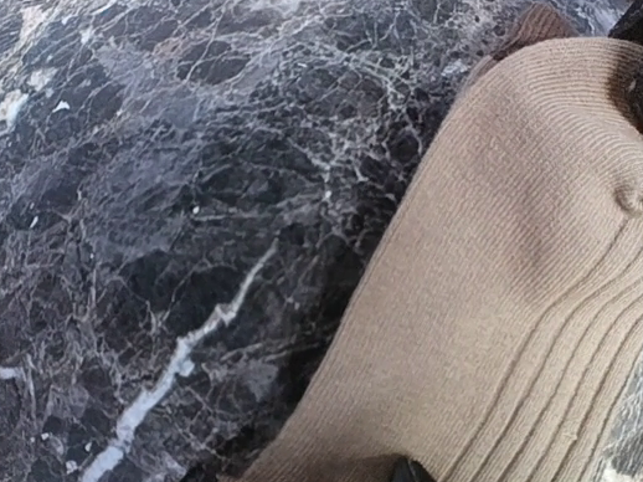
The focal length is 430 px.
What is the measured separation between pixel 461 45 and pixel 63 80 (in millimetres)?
119

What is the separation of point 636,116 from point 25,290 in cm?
17.2

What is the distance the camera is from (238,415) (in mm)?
98

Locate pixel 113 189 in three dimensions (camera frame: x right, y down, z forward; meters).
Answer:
(-0.055, -0.014, 0.104)

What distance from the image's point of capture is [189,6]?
0.111 metres

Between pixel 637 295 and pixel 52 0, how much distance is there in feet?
0.665

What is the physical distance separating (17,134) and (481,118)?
0.131 metres

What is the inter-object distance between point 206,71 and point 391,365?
89 millimetres

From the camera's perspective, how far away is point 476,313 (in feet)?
0.298

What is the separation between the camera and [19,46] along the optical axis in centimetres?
11.0

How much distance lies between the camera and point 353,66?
4.28 inches

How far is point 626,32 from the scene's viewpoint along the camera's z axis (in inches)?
3.42

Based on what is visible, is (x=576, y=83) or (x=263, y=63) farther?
(x=263, y=63)

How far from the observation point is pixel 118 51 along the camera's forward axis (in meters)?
0.109

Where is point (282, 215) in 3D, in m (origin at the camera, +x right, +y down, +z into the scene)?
(-0.010, -0.006, 0.104)

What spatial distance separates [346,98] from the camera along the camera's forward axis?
0.352ft

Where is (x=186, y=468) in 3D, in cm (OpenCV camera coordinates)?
(-3.4, 5.9, 9.6)

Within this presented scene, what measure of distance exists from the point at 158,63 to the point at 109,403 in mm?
95

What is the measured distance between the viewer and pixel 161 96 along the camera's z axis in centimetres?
10.7
